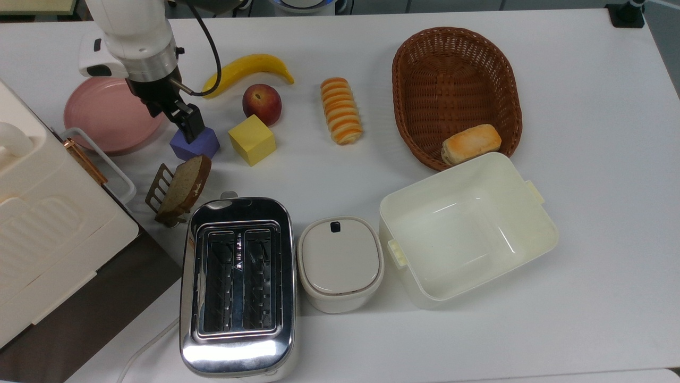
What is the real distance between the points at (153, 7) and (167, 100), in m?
0.17
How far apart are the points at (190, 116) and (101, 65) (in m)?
0.14
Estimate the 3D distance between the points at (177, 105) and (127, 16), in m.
0.19
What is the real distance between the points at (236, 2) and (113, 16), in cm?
15.7
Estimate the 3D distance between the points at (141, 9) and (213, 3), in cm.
9.3
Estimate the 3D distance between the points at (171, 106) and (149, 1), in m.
0.20
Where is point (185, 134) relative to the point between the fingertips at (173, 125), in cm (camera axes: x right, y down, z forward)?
3.4, 2.0, -4.0
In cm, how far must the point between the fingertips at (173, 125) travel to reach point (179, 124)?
7.5
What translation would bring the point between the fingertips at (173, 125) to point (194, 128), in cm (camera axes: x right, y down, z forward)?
5.5, 1.3, -6.1
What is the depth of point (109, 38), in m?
0.60
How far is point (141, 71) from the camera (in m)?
0.64
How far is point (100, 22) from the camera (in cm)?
56.6
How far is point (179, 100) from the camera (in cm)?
73.5
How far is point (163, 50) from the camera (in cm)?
62.9
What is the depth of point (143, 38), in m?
0.59
